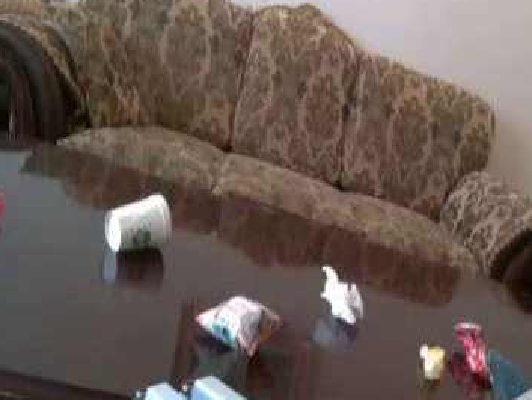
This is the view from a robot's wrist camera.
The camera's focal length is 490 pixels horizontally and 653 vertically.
If you measured straight from the red-and-white wrapper located at (243, 323) to the paper cup located at (136, 225) with a ruler, what would you get (inches)? Tell me briefly. roughly 11.7 in
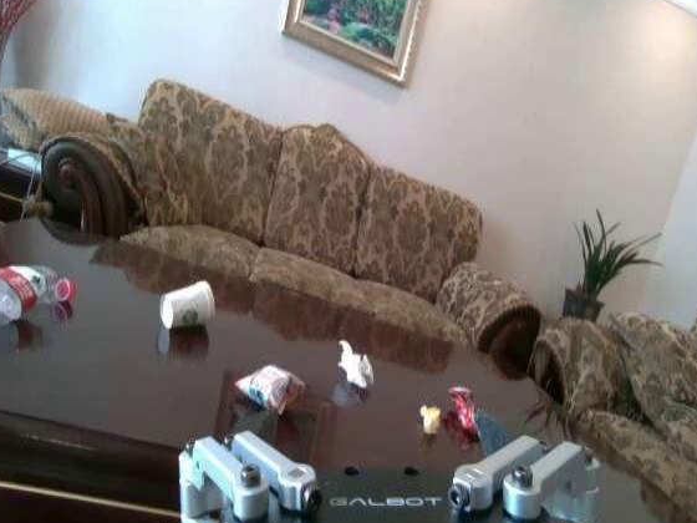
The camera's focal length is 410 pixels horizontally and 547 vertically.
If you measured straight from the red-and-white wrapper located at (274, 387) to the paper cup located at (186, 306) with a ruler, what would you get (inches)? Tell me briefly. roughly 11.7 in
